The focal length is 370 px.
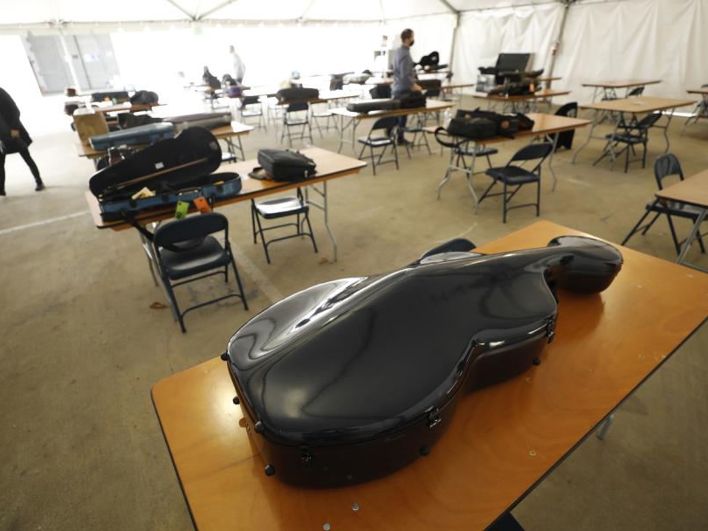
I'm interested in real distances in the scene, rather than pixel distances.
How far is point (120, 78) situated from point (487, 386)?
15956 mm

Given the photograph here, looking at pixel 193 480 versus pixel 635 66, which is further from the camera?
pixel 635 66

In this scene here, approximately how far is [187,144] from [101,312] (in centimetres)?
152

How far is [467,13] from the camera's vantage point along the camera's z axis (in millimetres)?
12368

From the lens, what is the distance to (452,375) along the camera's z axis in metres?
0.76

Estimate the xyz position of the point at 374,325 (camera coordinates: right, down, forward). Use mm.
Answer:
(42, 125, 786)

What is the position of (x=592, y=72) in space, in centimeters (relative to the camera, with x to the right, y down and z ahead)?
(616, -500, 1005)

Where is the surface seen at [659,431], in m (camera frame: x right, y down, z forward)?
(1.47, 0.80, 1.88)

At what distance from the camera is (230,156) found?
191 inches

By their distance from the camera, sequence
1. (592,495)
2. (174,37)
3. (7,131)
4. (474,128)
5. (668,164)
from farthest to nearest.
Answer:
(174,37) → (7,131) → (474,128) → (668,164) → (592,495)

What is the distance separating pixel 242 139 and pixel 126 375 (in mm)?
6889

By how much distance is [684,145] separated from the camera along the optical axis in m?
6.49

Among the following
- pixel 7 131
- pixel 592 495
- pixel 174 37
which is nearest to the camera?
pixel 592 495

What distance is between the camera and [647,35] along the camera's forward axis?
8882 millimetres

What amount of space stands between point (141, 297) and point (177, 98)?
1245cm

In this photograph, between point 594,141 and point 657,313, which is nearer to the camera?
point 657,313

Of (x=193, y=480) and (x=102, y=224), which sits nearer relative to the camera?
(x=193, y=480)

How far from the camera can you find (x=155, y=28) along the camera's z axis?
10.2m

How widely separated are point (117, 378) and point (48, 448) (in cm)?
47

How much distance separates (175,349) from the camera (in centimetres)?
244

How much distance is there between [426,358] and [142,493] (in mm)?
1627

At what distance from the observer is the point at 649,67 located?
905 centimetres

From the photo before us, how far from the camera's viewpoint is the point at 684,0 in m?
8.21
